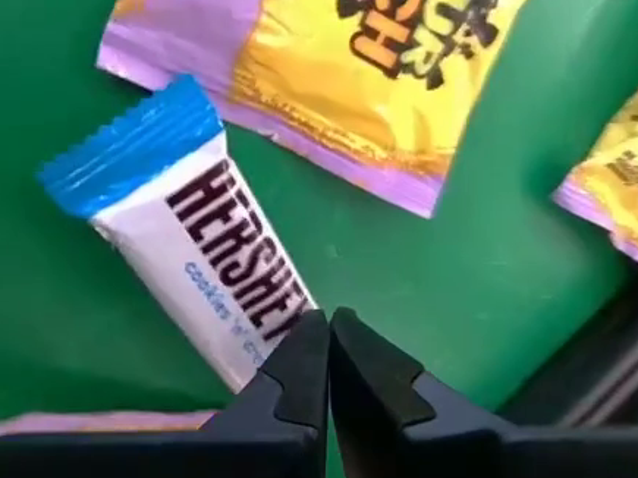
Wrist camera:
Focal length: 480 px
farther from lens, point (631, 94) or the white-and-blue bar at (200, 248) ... Point (631, 94)
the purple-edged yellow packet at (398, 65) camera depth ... 0.099 m
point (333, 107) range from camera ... 0.098 m
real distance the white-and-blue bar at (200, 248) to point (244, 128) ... 0.027 m
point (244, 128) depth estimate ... 0.098 m
